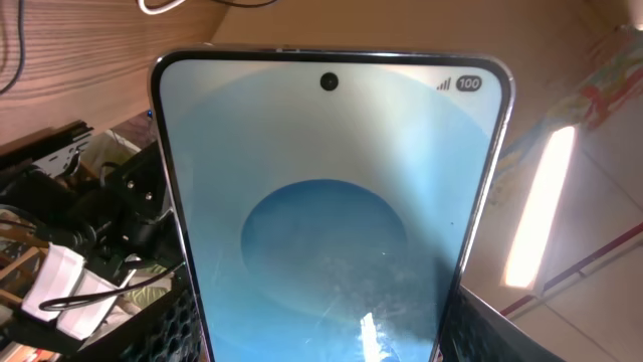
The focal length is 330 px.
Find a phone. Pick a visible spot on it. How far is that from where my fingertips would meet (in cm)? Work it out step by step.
Where the fingertips would meet: pixel (318, 297), depth ~ 9.5 cm
Phone: pixel (332, 146), depth ~ 6.7 cm
Ahead = object depth - fingertip depth = 6.7 - 9.5 = -2.8 cm
Right of the fingertips ~ 0.3 cm
Down from the fingertips ~ -4.1 cm
Straight-line distance = sqrt(ahead**2 + right**2 + down**2) = sqrt((-2.8)**2 + 0.3**2 + (-4.1)**2) = 5.0 cm
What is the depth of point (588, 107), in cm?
209.8
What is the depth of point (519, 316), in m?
2.320
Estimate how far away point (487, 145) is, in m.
0.066
